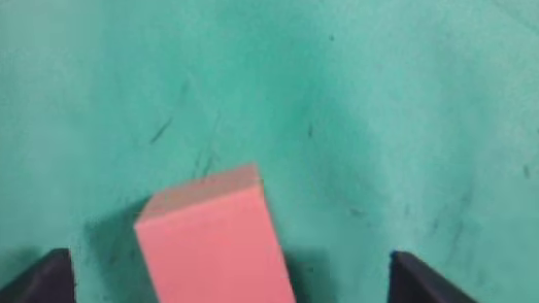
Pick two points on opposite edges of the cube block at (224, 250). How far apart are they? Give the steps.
True span ~ 3.0 cm
Edge pixels: (147, 273), (276, 235)
Span in the image = sqrt((276 - 147)**2 + (273 - 235)**2) = 134 px
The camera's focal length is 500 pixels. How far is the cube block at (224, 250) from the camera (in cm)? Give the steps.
Depth = focal length * true span / span in the image = 500 * 3.0 / 134 = 11.2 cm
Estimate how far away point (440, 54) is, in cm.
13.7
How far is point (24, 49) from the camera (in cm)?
13.9
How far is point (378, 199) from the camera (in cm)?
14.2
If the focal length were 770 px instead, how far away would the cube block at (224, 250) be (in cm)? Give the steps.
Depth = focal length * true span / span in the image = 770 * 3.0 / 134 = 17.2 cm
